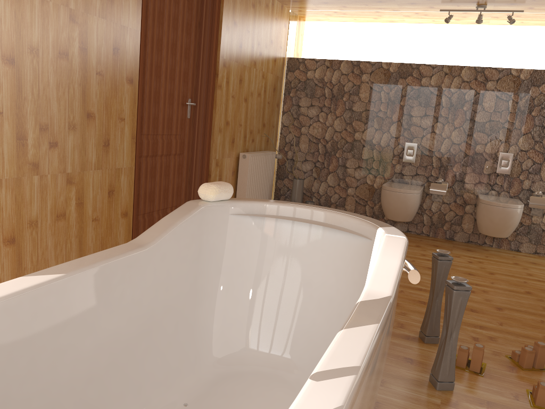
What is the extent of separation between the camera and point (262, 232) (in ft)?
6.65

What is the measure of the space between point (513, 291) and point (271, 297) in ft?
7.21

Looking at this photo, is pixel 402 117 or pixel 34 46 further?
pixel 402 117

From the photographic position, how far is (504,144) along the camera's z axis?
449cm

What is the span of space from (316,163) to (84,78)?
307cm

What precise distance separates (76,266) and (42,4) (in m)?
1.53

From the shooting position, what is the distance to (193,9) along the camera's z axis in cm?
365

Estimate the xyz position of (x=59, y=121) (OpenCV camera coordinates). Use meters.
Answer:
(-1.09, -0.43, 2.41)

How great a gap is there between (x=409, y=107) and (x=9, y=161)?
3.74 m

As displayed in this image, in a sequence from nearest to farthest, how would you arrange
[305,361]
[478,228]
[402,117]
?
[305,361]
[478,228]
[402,117]

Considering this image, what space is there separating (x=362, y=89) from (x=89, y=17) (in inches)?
121

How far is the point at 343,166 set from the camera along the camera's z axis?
5.09 meters

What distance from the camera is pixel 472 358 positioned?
2151mm

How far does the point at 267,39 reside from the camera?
4660 mm

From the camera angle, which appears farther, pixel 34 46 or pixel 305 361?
pixel 34 46

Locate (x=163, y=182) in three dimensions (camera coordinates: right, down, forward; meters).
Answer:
(-0.84, -0.17, 3.64)

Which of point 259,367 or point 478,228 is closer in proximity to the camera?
point 259,367

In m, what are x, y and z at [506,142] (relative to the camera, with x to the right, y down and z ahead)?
(2.22, -0.59, 4.48)

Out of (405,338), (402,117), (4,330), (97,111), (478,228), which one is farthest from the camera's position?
(402,117)

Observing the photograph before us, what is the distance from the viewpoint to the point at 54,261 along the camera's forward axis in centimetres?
253

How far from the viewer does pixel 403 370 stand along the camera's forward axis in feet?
6.92

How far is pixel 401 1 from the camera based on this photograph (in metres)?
4.31

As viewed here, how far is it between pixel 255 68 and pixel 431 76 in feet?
5.69
